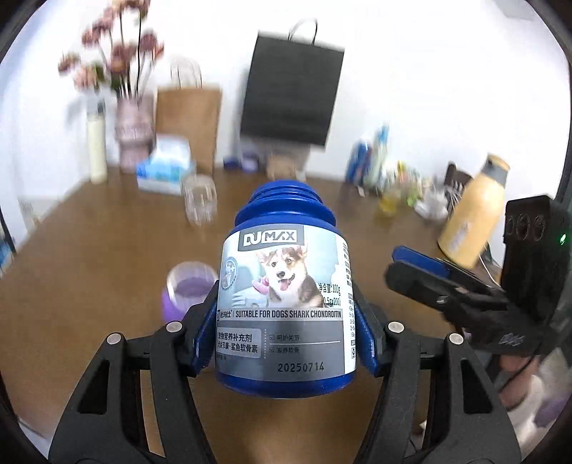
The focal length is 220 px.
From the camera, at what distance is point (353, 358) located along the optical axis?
0.073 metres

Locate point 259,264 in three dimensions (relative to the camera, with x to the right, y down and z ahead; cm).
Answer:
(-0.9, 1.4, 7.9)

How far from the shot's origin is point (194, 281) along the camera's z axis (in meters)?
0.170

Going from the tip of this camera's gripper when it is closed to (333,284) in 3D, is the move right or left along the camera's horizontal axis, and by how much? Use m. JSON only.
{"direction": "right", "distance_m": 0.019}

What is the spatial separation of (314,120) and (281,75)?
6.30 inches

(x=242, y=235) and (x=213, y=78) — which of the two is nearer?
(x=242, y=235)

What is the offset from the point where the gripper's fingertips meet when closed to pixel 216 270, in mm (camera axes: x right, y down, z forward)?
(-101, 30, 182)

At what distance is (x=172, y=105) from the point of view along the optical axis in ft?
1.725

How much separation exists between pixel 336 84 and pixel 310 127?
0.152 meters

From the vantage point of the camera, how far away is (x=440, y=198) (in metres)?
0.687

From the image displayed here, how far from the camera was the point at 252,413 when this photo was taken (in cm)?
15.5

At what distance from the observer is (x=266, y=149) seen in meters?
0.724

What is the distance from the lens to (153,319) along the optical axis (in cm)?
21.5

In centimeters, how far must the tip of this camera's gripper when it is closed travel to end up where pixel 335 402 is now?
16.9

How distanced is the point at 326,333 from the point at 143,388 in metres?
0.213

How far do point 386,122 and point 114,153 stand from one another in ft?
3.373

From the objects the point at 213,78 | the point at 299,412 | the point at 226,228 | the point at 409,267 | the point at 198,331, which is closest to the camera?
the point at 198,331

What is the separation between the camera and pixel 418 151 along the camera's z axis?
826mm

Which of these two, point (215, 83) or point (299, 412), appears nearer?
point (299, 412)

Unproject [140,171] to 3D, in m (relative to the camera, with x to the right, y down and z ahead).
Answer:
(-0.352, -0.137, 0.444)

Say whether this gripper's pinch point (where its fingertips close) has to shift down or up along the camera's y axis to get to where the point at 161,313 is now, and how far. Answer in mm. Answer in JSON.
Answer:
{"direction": "down", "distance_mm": 72}

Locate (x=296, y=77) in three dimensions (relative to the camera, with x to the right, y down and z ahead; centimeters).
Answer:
(3.2, -40.7, 49.8)

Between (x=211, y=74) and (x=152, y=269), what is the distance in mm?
598

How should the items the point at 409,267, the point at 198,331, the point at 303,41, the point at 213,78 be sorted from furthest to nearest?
the point at 213,78, the point at 303,41, the point at 409,267, the point at 198,331

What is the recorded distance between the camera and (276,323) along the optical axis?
0.224 feet

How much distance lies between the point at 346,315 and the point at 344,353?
0.050 feet
